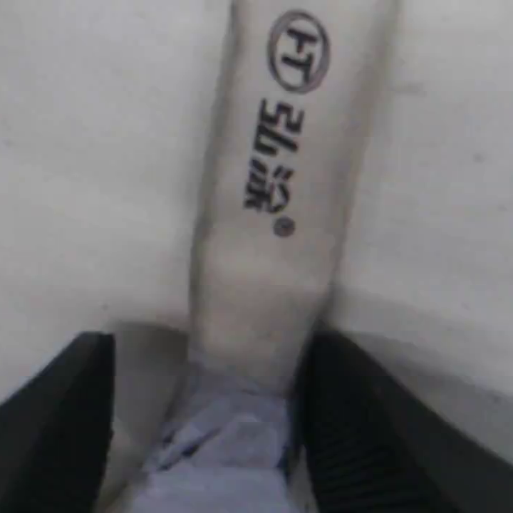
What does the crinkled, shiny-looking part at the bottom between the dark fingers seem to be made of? Thin plastic or foil
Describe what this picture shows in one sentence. A blurry close-up shows a pale, flat strip-like object with a dark printed logo and characters lying on a light surface, with two dark gripper fingers on either side of its lower end.
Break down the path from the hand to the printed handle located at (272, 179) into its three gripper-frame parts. right 0.9 cm; up 4.1 cm; back 0.4 cm
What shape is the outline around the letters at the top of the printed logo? The outline is round, like a circle or slight oval.
